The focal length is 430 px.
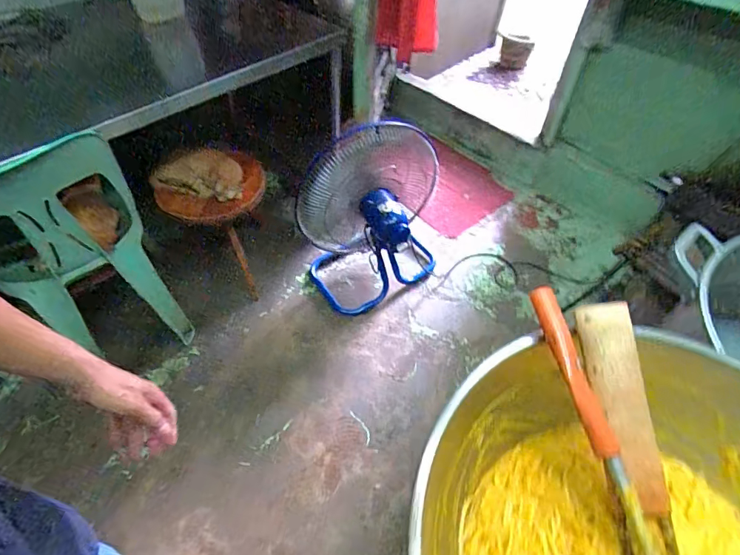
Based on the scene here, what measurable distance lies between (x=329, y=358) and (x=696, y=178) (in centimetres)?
128.8

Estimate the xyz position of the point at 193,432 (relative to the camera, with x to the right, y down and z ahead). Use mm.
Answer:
(-507, 445, 1229)

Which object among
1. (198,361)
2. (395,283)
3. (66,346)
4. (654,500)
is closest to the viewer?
(654,500)

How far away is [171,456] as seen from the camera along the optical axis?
3.888ft

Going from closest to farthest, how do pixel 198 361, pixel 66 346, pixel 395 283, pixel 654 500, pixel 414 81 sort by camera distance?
1. pixel 654 500
2. pixel 66 346
3. pixel 198 361
4. pixel 395 283
5. pixel 414 81

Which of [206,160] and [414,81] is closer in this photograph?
[206,160]

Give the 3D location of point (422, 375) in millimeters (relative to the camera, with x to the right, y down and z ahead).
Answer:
(161, 303, 1326)

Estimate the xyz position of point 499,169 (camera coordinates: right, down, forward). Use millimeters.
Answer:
(561, -465, 1849)

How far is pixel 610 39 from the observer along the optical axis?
108.7 centimetres

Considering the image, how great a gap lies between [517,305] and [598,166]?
2.079ft

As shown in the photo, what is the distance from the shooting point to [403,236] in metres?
1.31

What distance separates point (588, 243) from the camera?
155.3 cm

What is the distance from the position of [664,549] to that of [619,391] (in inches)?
6.00

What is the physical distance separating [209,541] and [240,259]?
825mm

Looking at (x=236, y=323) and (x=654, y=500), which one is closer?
(x=654, y=500)

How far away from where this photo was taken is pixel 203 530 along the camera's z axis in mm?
1080

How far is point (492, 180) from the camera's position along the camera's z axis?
186.4 centimetres

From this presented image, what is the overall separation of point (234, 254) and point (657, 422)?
1.26 metres

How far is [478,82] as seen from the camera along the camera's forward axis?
233.6 centimetres

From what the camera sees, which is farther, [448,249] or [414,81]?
[414,81]

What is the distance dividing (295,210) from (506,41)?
4.347ft

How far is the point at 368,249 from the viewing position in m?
1.44

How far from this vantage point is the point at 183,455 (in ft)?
3.91
